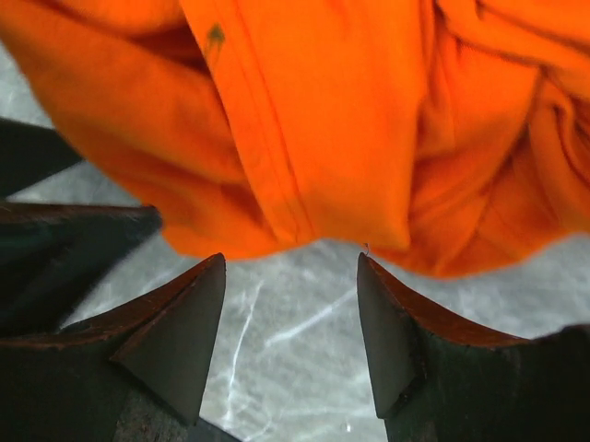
how much further is the spot at pixel (242, 304) than the spot at pixel (320, 40) from the cam
(Unit: cm)

About 11.4 centimetres.

how much further is the spot at pixel (323, 292) than the spot at pixel (189, 354) from the cam
(Unit: cm)

About 10.9 centimetres.

how much further is the spot at pixel (286, 232) than the spot at pixel (359, 122) from the cam
(Unit: cm)

About 5.5 centimetres.

Can you measure the spot at pixel (242, 304) to the spot at pixel (320, 40) (cm)?

Somewhere around 16.7 centimetres.

If you stretched a string from the spot at pixel (286, 232) straight to the spot at pixel (173, 164), how long would it be (cm)?

roughly 6.2 centimetres

